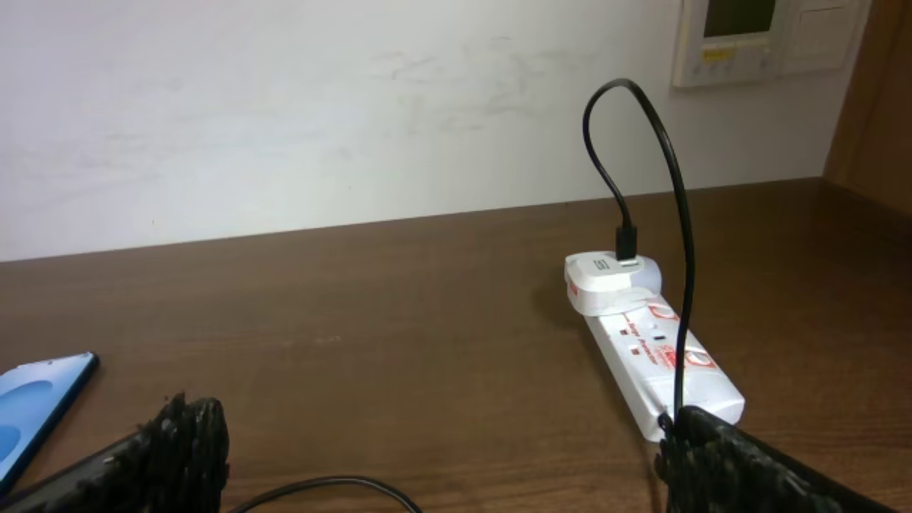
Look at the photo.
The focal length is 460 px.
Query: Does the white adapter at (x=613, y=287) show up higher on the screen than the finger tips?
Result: Yes.
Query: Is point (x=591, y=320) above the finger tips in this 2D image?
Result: Yes.
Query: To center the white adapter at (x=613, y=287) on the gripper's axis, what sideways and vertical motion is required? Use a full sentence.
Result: Move 0.12 m to the right and 0.10 m down.
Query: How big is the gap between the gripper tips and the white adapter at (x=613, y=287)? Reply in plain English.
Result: Distance from the fingertips to the white adapter at (x=613, y=287): 0.29 m.
